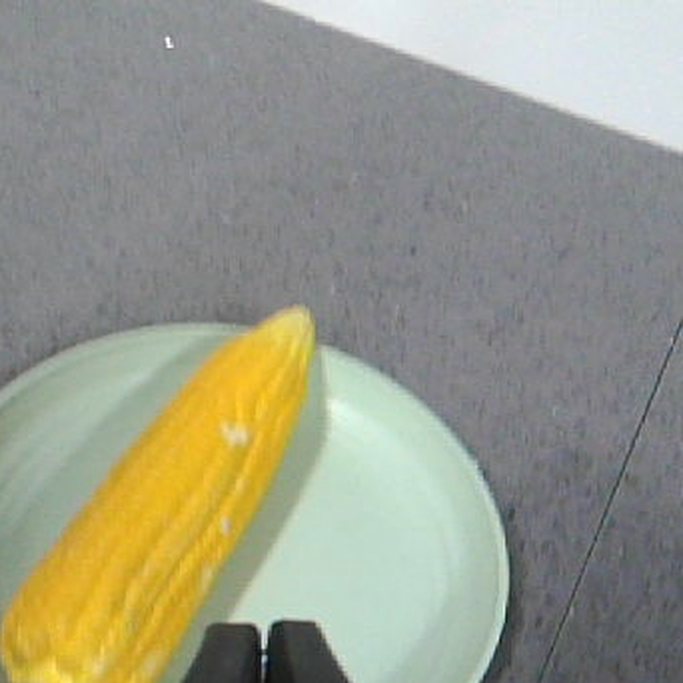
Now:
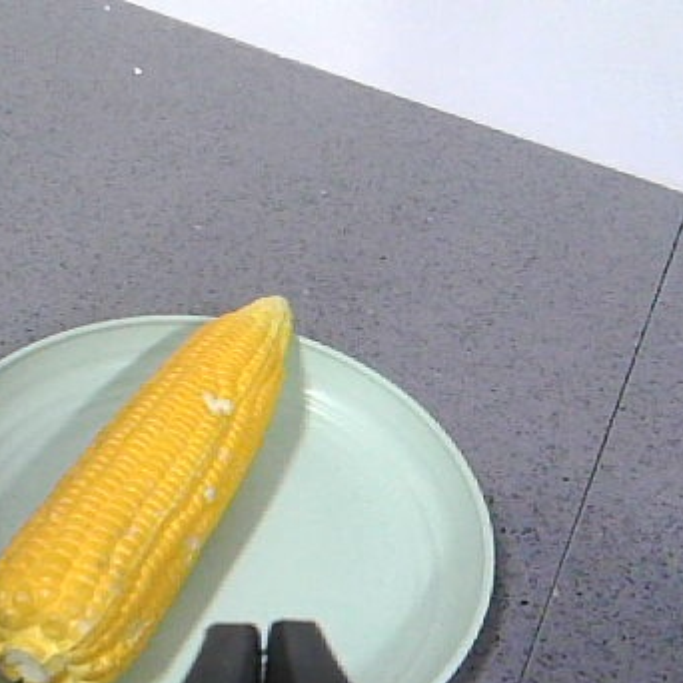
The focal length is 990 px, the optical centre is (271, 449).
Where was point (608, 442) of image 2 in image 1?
[634, 450]
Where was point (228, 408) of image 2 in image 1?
[245, 437]
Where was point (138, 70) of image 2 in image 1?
[169, 42]
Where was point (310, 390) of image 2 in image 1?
[332, 400]
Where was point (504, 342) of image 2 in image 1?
[533, 341]
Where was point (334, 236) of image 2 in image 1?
[363, 226]
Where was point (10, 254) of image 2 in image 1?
[37, 251]
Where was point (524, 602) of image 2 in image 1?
[539, 621]
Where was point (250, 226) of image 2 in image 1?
[278, 216]
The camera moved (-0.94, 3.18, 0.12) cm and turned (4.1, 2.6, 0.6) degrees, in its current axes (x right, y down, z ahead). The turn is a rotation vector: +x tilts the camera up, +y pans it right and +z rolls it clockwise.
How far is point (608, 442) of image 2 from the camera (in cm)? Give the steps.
Same point in image 1: (634, 450)
Lens distortion: small
With the camera's turn undone = (634, 450) rotated by (-4.1, -2.6, -0.6) degrees = (585, 517)
Parallax in y = 517 - 442 = 75 px
Pixels from centre = 517 - 449 = 68 px
Depth = (focal length · move down - pixels from centre · move ahead) / parallax = (990 · 3.18 - 68 · 0.12) / 75 = (3148.2 - 8.16) / 75 = 3140.04 / 75 = 41.9 cm
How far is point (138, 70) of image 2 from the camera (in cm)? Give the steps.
Same point in image 1: (169, 42)
Lens distortion: small
With the camera's turn undone = (169, 42) rotated by (-4.1, -2.6, -0.6) degrees = (123, 122)
Parallax in y = 122 - 70 = 52 px
Pixels from centre = 122 - 449 = -327 px
Depth = (focal length · move down - pixels from centre · move ahead) / parallax = (990 · 3.18 - (-327) · 0.12) / 52 = (3148.2 - (-39.24)) / 52 = 3187.44 / 52 = 61.3 cm
